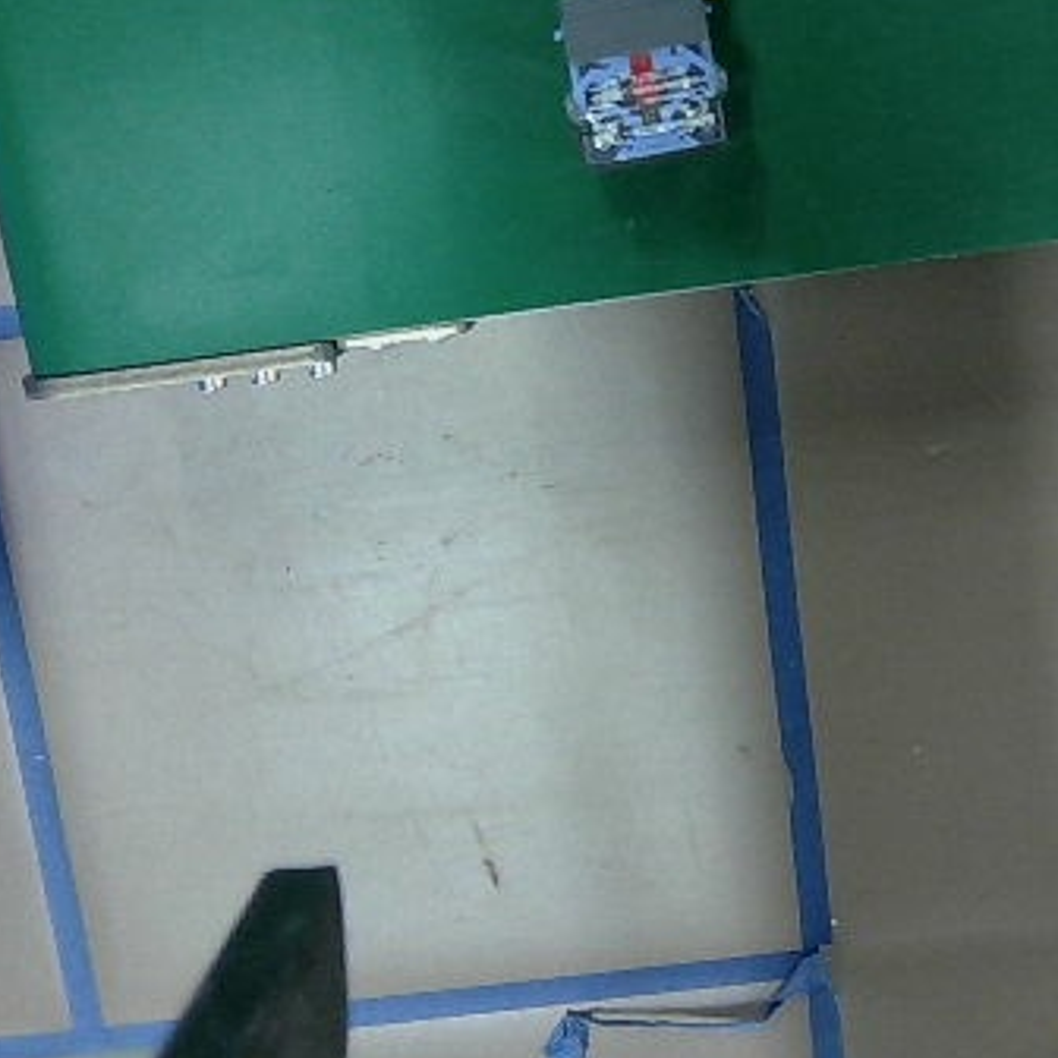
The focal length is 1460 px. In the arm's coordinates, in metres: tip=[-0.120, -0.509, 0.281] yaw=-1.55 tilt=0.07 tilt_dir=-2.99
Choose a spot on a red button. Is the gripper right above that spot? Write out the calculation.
Red button: at (615, 4)
Spot straight below the gripper: (722, 400)
Gap right in the picture ~ -0.027 m
Gap up in the picture ~ 0.110 m
Picture right, in the arm's axes = (cos(yaw), sin(yaw)) = (cos(-1.55), sin(-1.55)) = (0.021, -1.000)
Picture up, in the arm's axes = (-sin(yaw), cos(yaw)) = (1.000, 0.021)
Move = gap right * picture right + gap up * picture up = -0.027 * (0.021, -1.000) + 0.110 * (1.000, 0.021) = (0.109, 0.029) m
New position = tip + move = (-0.120, -0.509) + (0.109, 0.029) = (-0.011, -0.480) m
Length of the move = sqrt(0.109**2 + 0.029**2) = 0.113 m
Lined up (within 0.02 m)? 0.113 >= 0.02, so no
